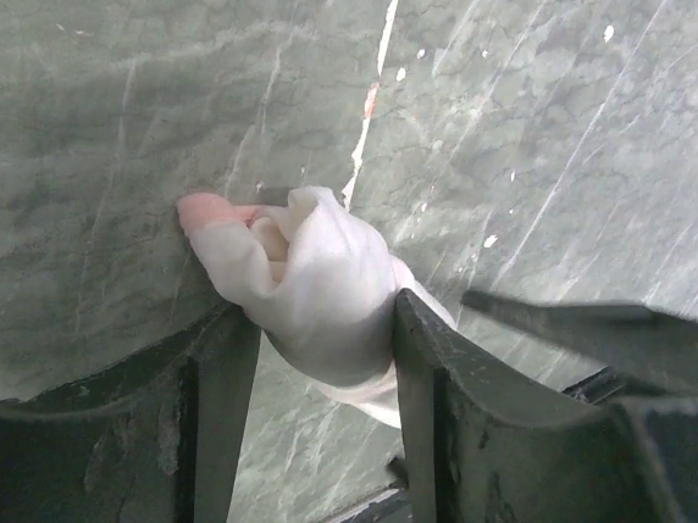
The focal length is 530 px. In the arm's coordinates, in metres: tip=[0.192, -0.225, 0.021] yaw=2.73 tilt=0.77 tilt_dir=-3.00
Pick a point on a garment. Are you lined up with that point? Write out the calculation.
Garment: at (299, 261)
Going straight down, the gripper lands at: (321, 295)
Offset right in the image ≈ -0.015 m
Offset up in the image ≈ 0.024 m
Image right, in the arm's axes = (cos(yaw), sin(yaw)) = (cos(2.73), sin(2.73)) = (-0.916, 0.400)
Image up, in the arm's axes = (-sin(yaw), cos(yaw)) = (-0.400, -0.916)
Move = offset right · image right + offset up · image up = -0.015 · (-0.916, 0.400) + 0.024 · (-0.400, -0.916) = (0.004, -0.028) m
Goal = tip + move = (0.192, -0.225) + (0.004, -0.028) = (0.196, -0.253) m
Distance to move = √(0.004² + (-0.028)²) = 0.028 m
Lined up (within 0.02 m)? 0.028 ≥ 0.02, so no
